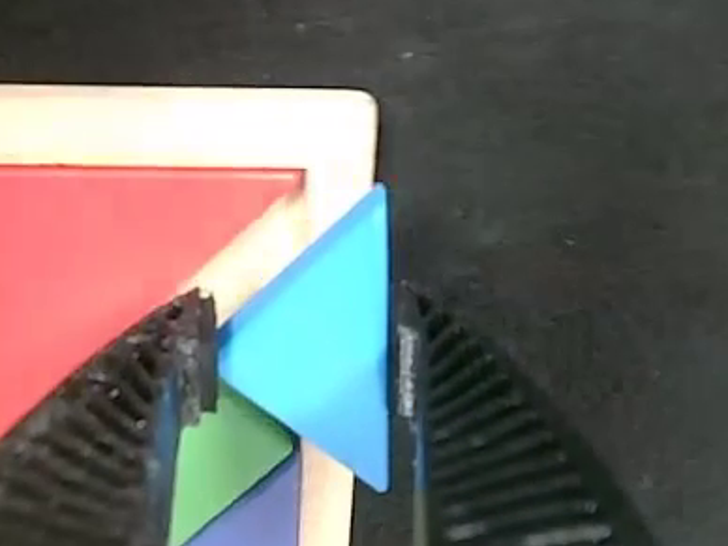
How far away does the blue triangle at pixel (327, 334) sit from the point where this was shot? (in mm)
134
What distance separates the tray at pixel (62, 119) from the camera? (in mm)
130
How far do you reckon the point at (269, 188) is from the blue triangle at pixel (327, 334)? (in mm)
27
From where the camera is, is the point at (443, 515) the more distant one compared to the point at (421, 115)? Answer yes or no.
No.
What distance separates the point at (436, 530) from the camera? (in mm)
89
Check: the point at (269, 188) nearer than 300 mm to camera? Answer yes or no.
Yes.
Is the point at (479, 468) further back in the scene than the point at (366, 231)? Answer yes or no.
No.
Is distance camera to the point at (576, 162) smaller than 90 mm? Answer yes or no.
No.
